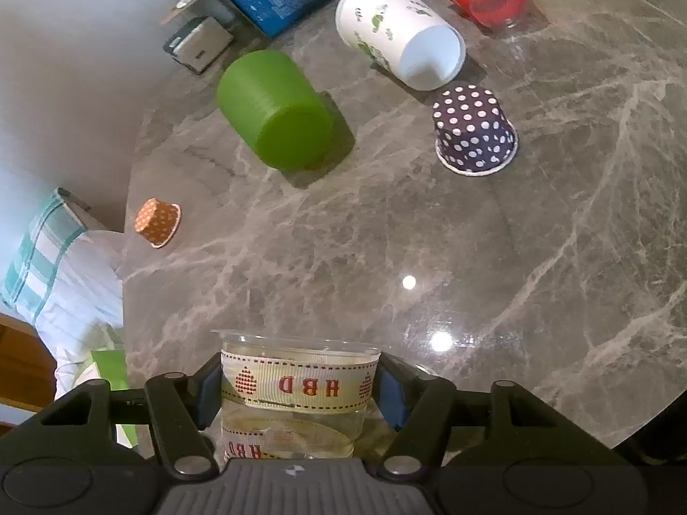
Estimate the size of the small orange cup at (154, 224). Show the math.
True size ≈ 4.1 cm
Edge pixels: (145, 239), (169, 203)
Apparent size = √((169 − 145)² + (239 − 203)²) = 43 px
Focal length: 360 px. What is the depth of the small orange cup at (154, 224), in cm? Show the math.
Distance = focal length × true size ÷ apparent size = 360 × 4.1 ÷ 43 = 34.3 cm
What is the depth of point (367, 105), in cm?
23.6
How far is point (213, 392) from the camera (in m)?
0.108
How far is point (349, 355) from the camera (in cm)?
10.8
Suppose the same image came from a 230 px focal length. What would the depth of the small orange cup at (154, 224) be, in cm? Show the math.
Distance = focal length × true size ÷ apparent size = 230 × 4.1 ÷ 43 = 21.9 cm
